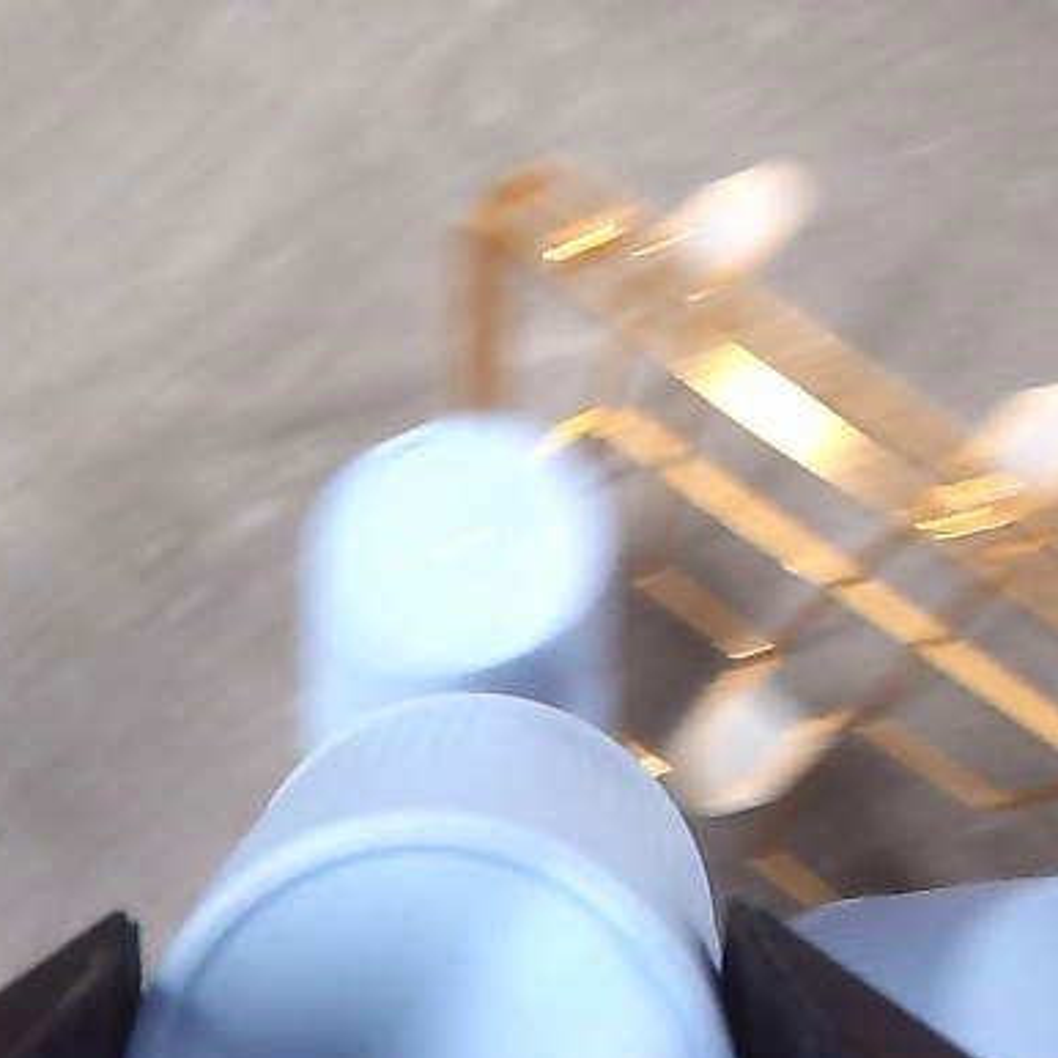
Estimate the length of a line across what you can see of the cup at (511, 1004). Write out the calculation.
Actual span ≈ 4.9 cm
Opposite edges: (146, 1004), (716, 1004)
Span in the image = 716 - 146 = 570 px
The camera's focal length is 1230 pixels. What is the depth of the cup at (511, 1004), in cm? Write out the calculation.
Depth = focal length × actual span / span in the image = 1230 × 4.9 / 570 = 10.6 cm
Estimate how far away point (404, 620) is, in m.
0.25
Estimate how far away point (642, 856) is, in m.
0.12
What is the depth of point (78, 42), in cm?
47.8
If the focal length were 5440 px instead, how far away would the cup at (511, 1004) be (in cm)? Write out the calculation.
Depth = focal length × actual span / span in the image = 5440 × 4.9 / 570 = 46.8 cm
